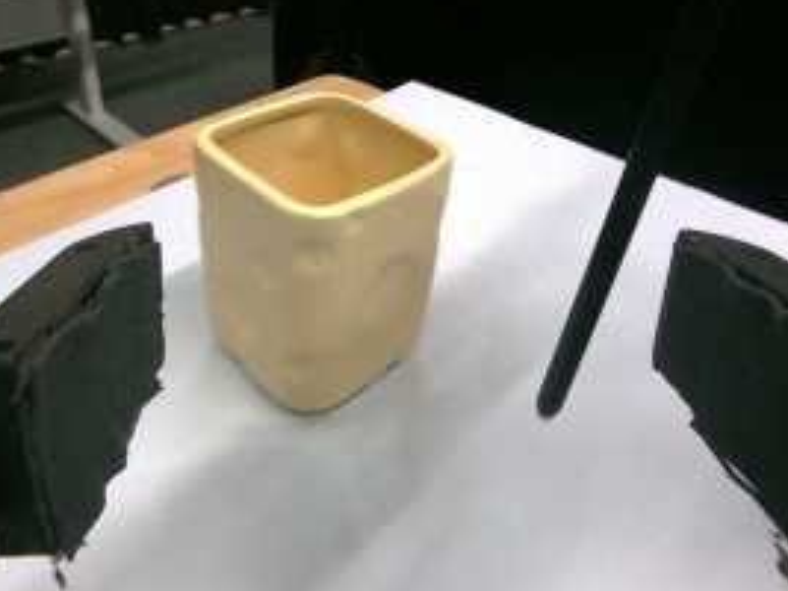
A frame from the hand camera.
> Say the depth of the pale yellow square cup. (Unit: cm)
22.6 cm
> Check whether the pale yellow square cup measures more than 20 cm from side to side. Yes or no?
no
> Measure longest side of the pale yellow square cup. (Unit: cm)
13.9 cm
